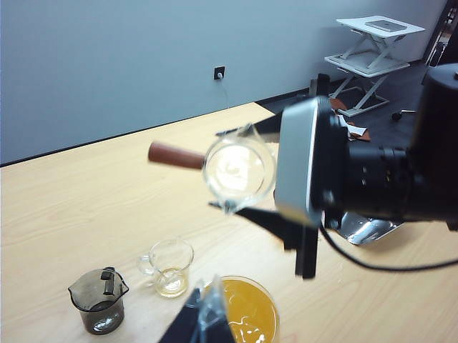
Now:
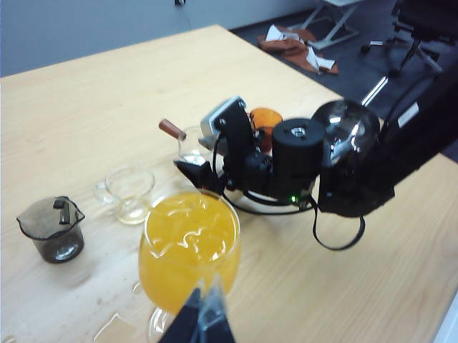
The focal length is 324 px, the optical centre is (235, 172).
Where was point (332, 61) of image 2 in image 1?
[363, 128]
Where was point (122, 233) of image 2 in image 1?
[159, 306]
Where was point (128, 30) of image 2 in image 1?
[171, 101]
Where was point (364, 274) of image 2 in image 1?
out of view
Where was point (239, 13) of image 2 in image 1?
[272, 85]
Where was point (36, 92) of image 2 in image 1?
[91, 165]
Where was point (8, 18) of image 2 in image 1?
[68, 92]
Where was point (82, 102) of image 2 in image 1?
[131, 174]
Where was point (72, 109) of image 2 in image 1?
[122, 181]
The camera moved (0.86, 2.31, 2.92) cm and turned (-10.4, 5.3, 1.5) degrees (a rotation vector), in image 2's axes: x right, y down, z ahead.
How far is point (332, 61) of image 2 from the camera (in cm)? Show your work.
Match in image 1: (363, 128)
Lens distortion: small
Without the rotation = (363, 128) rotated by (10.4, -5.3, -1.5) degrees = (332, 65)
Shift in y = 65 − 61 = 4 px, too small to triangulate
Depth by eye ≈ 263.2 cm
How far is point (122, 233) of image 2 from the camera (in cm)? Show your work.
Match in image 1: (159, 306)
Lens distortion: small
Without the rotation = (159, 306) rotated by (10.4, -5.3, -1.5) degrees = (135, 246)
Shift in x = 135 − 122 = 13 px
Pixels from centre = 135 − 235 = -100 px
Depth = (focal length × move right − pixels from centre × move ahead) / shift = (324 × 0.86 − (-100) × 2.92) / 13 = (278.64 − (-292)) / 13 = 570.64 / 13 = 43.9 cm
